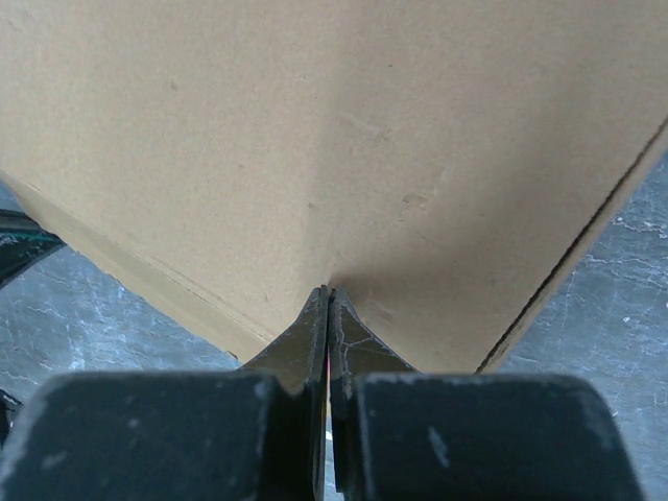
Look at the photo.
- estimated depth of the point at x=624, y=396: 0.188 m
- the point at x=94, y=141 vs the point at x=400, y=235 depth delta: 0.041 m
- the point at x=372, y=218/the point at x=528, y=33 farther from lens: The point at x=372, y=218
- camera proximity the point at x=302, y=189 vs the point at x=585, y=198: The point at x=585, y=198
